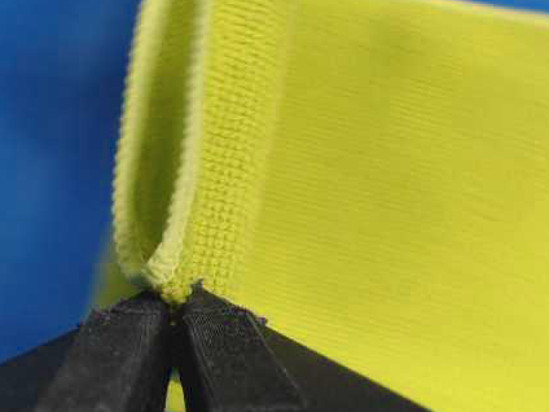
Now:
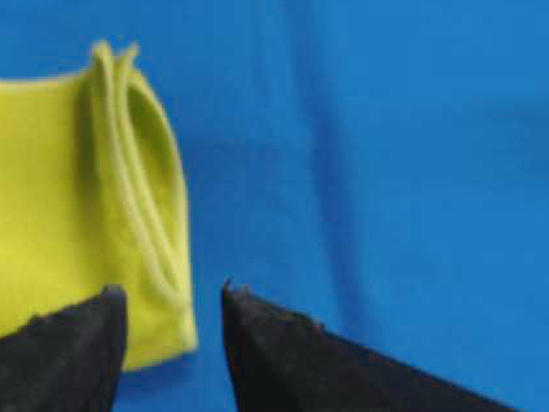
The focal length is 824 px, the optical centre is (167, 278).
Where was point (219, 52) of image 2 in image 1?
out of view
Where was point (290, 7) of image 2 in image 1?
out of view
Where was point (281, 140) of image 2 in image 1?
out of view
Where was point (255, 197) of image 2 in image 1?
out of view
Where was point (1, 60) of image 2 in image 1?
out of view
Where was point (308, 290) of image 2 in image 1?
out of view
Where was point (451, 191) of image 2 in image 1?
out of view
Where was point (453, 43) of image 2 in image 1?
out of view
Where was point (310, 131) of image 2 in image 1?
out of view
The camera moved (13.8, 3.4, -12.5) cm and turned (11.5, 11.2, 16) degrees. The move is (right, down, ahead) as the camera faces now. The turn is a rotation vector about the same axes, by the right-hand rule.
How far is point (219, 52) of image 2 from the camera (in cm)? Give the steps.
Match in image 1: out of view, so can't triangulate
Depth ≈ 39.9 cm
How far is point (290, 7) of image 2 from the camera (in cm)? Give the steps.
Match in image 1: out of view, so can't triangulate
Depth ≈ 41.1 cm
